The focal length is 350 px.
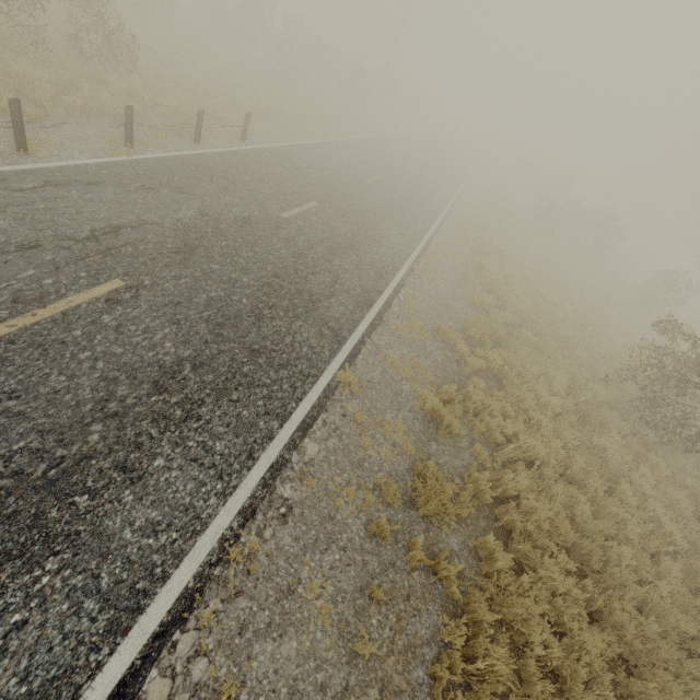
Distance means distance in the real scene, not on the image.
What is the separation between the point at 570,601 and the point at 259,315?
22.7ft

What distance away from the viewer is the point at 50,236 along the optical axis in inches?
228

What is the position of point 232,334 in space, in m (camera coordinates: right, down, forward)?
(-2.02, -0.27, 6.00)

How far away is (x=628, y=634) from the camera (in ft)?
16.6

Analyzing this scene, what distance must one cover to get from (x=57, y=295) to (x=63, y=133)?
21.0 ft

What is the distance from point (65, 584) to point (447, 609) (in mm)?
4311

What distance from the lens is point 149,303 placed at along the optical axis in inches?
223

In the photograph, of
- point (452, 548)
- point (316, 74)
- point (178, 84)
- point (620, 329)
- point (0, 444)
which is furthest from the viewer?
point (316, 74)

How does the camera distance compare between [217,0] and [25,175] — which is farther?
[217,0]

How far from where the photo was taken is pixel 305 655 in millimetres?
3658

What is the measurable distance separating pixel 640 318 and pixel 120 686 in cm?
2486

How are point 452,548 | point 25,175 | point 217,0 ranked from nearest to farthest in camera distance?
1. point 452,548
2. point 25,175
3. point 217,0

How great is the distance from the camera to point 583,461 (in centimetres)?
773

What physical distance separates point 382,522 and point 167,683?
9.00 ft

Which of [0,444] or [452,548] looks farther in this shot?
[452,548]

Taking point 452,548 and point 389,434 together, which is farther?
point 389,434

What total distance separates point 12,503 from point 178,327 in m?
2.94

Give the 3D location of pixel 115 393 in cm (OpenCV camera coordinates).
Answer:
(-298, 55, 445)

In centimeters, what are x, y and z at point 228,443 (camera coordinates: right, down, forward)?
(-163, 125, 469)

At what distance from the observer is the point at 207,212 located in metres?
8.30
